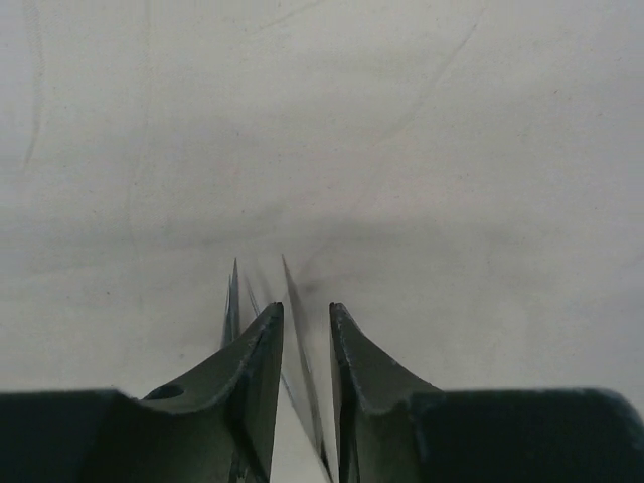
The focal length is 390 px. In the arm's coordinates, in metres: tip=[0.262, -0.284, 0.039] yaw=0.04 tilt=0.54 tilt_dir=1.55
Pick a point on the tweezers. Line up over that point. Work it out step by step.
Tweezers: pixel (292, 302)
Going straight down, the gripper lands at: (307, 286)
Offset right in the image ≈ -0.006 m
Offset up in the image ≈ -0.007 m
Image right, in the arm's axes = (cos(yaw), sin(yaw)) = (cos(0.04), sin(0.04)) = (0.999, 0.040)
Image up, in the arm's axes = (-sin(yaw), cos(yaw)) = (-0.040, 0.999)
Move = offset right × image right + offset up × image up = -0.006 × (0.999, 0.040) + (-0.007) × (-0.040, 0.999) = (-0.006, -0.007) m
Target = tip + move = (0.262, -0.284) + (-0.006, -0.007) = (0.256, -0.291) m
Distance to move = √((-0.006)² + (-0.007)²) = 0.009 m
Already lined up (within 0.02 m)? 0.009 < 0.02, so yes
